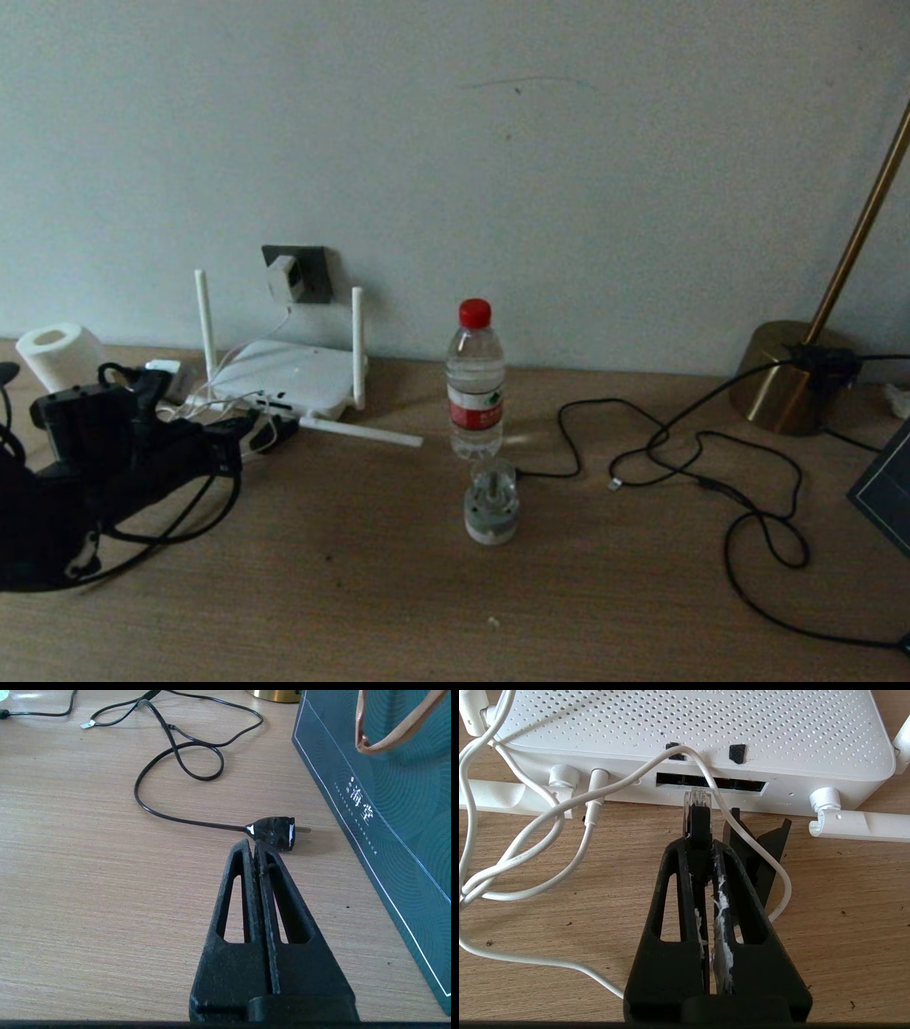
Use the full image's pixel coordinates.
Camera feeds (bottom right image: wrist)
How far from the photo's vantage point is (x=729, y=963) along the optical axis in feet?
0.249

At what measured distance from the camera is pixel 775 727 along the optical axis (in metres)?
0.178

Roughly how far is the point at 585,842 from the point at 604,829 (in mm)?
35

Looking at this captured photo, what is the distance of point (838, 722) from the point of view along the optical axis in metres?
0.185

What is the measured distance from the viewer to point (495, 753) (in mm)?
192

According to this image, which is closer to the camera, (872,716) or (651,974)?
(651,974)

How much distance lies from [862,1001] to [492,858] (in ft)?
0.695

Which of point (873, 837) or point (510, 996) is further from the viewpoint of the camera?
point (873, 837)

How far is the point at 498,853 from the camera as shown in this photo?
0.166 metres

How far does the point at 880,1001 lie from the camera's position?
15.9 centimetres

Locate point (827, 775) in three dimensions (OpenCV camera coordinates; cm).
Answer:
(7.8, -4.6, 17.0)

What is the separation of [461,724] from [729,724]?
179 millimetres

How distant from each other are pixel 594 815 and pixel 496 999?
0.099 metres

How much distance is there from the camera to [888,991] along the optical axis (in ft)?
0.531

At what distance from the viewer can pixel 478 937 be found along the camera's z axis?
0.148 metres

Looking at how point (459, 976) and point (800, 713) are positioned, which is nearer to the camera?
point (459, 976)

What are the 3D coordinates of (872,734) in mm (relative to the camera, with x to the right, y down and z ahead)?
(112, -74, 185)
